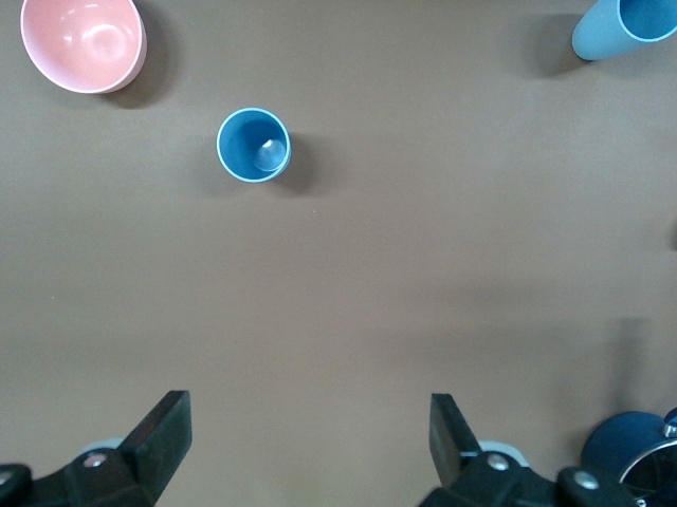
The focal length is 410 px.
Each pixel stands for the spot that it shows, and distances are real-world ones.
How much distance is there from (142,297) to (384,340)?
34.7cm

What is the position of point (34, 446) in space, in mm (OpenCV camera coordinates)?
(-457, 286, 605)

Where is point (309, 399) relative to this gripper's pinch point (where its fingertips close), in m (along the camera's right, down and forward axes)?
(-0.036, 0.153, 0.437)

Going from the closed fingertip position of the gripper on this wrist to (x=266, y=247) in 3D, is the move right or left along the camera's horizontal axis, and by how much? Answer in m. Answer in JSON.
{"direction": "left", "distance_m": 0.092}

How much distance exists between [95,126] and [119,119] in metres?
0.032

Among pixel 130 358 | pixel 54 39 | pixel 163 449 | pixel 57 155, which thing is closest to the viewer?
pixel 163 449

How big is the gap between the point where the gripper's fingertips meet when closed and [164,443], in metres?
0.058

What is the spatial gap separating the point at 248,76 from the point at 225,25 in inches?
2.63

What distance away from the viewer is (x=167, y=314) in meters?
0.576

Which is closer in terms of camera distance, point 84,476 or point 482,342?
point 84,476

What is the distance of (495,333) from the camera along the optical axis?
589mm

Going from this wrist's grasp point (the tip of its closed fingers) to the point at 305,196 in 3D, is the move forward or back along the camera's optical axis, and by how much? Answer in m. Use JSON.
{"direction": "forward", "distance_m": 0.388}

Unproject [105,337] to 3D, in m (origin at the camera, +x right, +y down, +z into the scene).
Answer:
(-0.337, 0.118, 0.580)

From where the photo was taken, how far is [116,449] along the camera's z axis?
0.113 meters

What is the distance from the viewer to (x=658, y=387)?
60.7cm

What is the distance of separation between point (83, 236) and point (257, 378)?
0.313 metres

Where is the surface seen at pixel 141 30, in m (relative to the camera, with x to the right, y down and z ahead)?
(-0.227, -0.256, 0.460)

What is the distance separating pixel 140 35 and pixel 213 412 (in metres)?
0.505

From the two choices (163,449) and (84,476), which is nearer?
(84,476)

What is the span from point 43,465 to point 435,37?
0.828 m

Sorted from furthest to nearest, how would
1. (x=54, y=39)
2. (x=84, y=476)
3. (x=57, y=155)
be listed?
1. (x=57, y=155)
2. (x=54, y=39)
3. (x=84, y=476)

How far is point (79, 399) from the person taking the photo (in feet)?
1.952

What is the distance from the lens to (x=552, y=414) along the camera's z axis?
61.2cm

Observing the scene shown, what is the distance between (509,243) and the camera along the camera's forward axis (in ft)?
1.861

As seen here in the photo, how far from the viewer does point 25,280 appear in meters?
0.564

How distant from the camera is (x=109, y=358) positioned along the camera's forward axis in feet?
1.921
